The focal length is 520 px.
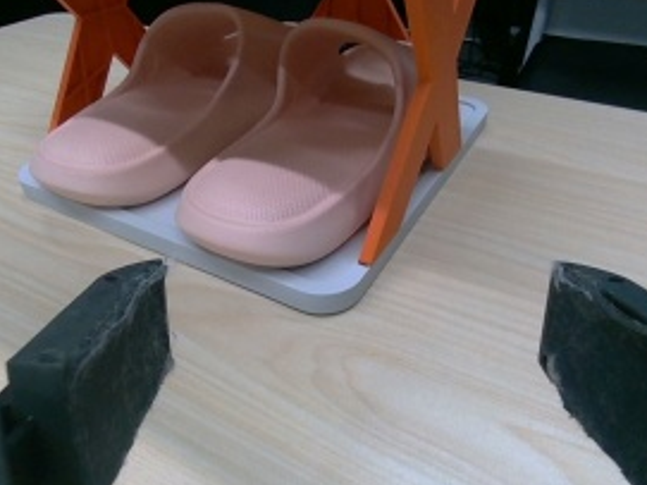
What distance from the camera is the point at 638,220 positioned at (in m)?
0.31

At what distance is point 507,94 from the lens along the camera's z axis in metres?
0.46

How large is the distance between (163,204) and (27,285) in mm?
83

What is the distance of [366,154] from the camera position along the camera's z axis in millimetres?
284

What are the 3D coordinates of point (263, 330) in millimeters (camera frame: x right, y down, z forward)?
(-28, 41, 238)

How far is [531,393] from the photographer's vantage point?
213 mm

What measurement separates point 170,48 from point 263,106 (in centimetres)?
7.7

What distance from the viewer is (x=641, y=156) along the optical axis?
1.218 feet

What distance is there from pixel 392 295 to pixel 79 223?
0.616 ft

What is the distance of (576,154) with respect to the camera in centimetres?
37.3

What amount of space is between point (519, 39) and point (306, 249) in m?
0.95

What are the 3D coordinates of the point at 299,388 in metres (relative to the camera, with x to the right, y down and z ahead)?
(-0.010, 0.060, 0.213)

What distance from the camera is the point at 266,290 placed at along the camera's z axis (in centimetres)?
25.1

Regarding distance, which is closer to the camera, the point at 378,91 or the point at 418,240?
the point at 418,240

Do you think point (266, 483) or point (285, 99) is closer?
point (266, 483)

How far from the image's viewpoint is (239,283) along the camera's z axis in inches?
10.19

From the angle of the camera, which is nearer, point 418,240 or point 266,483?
point 266,483

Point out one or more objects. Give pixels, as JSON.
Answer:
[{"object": "slippers", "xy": [218, 144]}]
